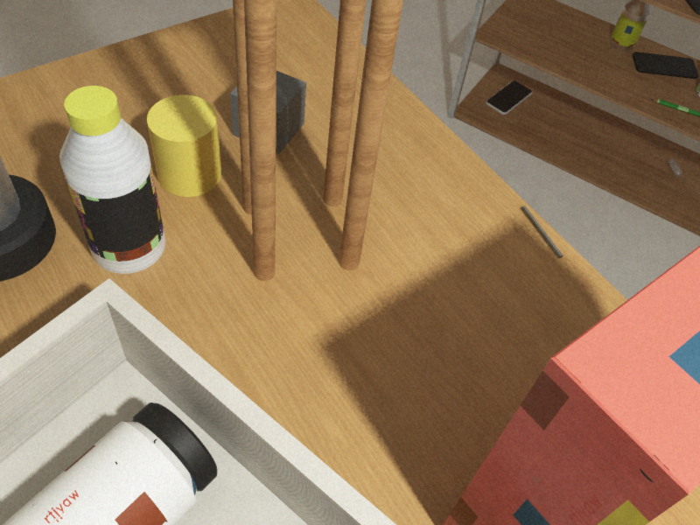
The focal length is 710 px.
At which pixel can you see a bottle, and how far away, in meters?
(111, 183), 0.439 meters

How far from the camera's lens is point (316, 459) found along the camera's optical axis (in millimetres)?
366

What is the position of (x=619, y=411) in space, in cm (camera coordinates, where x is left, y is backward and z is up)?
(-9.2, -24.1, -5.1)

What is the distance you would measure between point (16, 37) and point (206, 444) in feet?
6.37

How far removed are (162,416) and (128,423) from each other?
0.02 metres

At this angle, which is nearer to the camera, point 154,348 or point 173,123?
point 154,348

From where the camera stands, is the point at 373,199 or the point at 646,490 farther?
the point at 373,199

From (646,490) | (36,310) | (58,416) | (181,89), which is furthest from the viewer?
(181,89)

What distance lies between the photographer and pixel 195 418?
0.44 metres

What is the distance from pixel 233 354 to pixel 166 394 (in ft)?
0.17

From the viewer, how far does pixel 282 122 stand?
57.6 cm

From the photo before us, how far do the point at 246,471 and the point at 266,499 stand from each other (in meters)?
0.02

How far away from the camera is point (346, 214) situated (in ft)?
1.60

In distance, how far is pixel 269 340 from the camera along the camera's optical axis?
19.32 inches

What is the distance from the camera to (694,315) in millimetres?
268

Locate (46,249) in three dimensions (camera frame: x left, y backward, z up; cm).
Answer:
(21.9, -51.0, 0.9)

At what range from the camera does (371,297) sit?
520mm

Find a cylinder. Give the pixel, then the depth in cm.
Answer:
[185,144], 51.8 cm

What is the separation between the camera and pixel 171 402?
45.4 cm

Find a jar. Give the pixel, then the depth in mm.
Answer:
[128, 477], 362 mm
